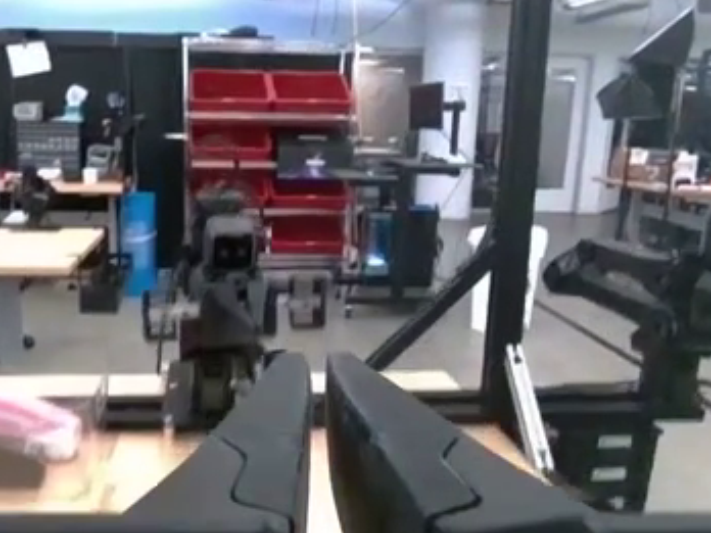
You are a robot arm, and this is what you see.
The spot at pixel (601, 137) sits 5.73m from the camera.
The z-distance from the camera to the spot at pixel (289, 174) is 4.73m.
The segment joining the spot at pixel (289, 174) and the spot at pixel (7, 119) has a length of 2.15m.
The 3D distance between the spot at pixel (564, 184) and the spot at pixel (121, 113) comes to 3.57m.
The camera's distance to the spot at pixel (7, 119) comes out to 4.61m.
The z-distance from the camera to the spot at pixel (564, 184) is 5.68m.
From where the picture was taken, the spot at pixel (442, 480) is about 0.07m away.
